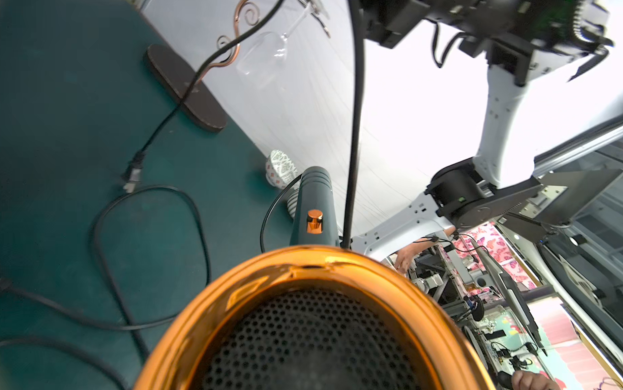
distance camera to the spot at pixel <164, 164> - 39.8 centimeters
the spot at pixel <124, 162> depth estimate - 34.3 centimeters
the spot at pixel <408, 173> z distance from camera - 74.7 centimeters
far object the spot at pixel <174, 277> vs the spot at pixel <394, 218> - The spot at pixel <394, 218>
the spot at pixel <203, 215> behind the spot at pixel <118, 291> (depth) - 14.7 centimeters
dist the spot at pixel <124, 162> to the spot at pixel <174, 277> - 18.2 centimeters
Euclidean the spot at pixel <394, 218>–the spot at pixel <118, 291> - 46.8 centimeters
